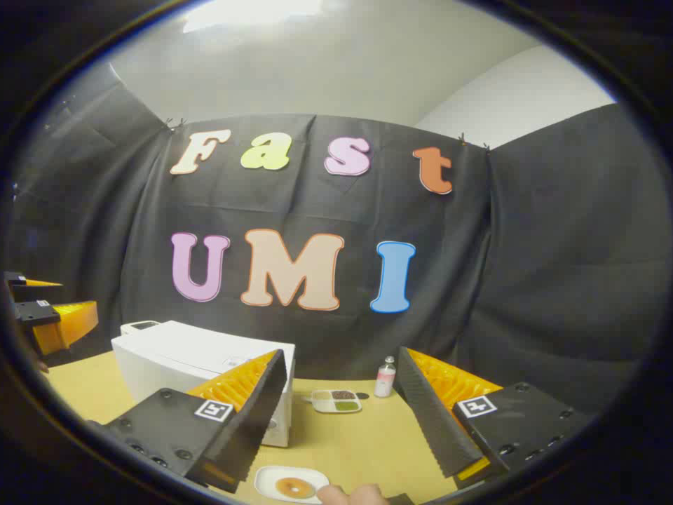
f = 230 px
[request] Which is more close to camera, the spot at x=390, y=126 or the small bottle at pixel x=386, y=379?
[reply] small bottle at pixel x=386, y=379
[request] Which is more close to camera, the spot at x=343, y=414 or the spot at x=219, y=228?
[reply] spot at x=343, y=414
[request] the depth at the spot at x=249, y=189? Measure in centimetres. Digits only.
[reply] 83.8
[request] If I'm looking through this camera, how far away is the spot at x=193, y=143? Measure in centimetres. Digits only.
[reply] 82.6
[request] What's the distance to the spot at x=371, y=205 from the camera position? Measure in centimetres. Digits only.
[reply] 86.4
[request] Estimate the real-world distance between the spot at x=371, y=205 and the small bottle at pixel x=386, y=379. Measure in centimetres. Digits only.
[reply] 74.5
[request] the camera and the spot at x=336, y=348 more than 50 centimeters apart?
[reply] Yes
